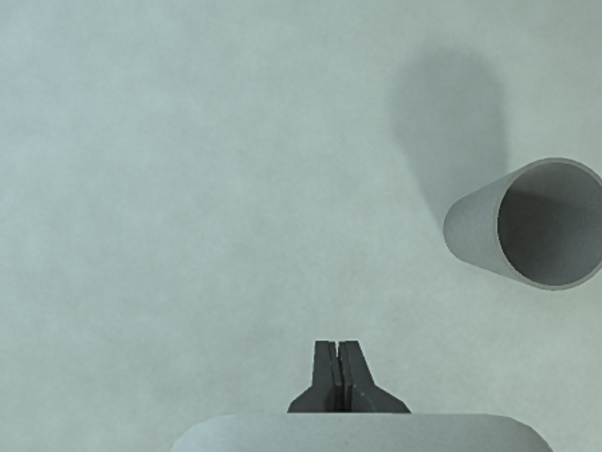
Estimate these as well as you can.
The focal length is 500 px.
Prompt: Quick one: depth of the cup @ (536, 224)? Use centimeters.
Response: 37.1 cm.

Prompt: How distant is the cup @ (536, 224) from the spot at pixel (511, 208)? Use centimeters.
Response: Looks like 2.6 cm.

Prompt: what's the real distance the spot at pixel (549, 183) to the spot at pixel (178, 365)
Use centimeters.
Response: My estimate is 29.1 cm.

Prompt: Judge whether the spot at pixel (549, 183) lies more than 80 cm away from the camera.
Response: no

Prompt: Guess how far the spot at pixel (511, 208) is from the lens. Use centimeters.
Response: Looks like 39.1 cm.

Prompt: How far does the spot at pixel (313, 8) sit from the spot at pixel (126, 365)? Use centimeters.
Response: They're about 30.4 cm apart.

